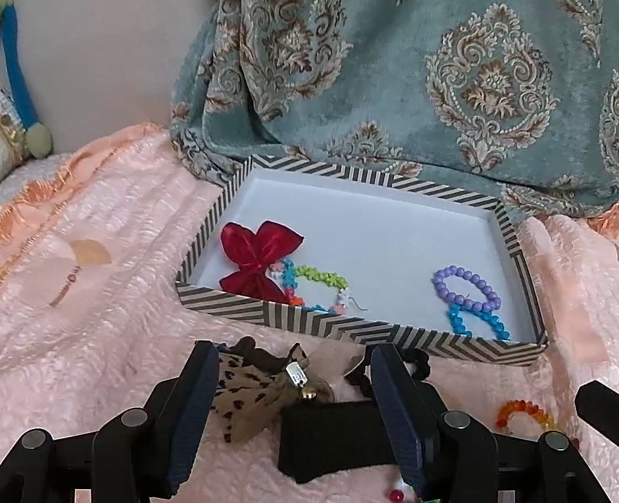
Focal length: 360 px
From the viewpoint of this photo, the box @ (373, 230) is 39.7 cm away.
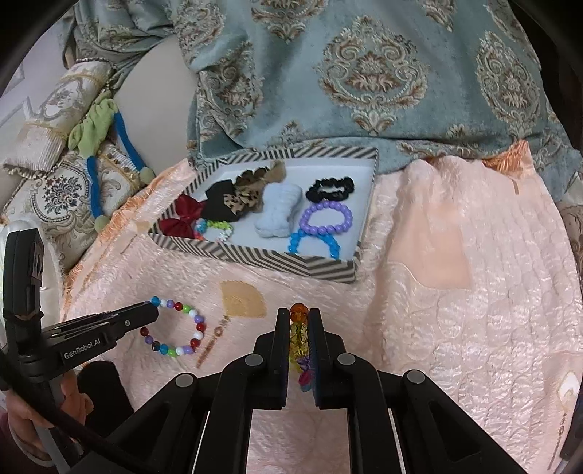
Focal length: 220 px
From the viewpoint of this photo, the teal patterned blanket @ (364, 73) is 29.4 cm away.
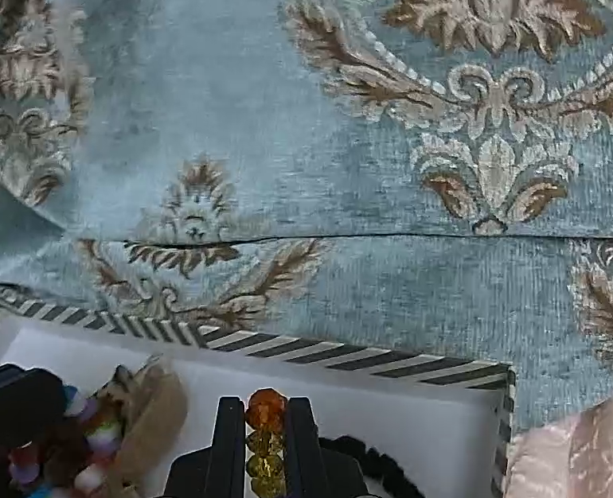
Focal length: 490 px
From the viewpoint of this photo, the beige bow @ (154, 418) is 21.5 cm away.
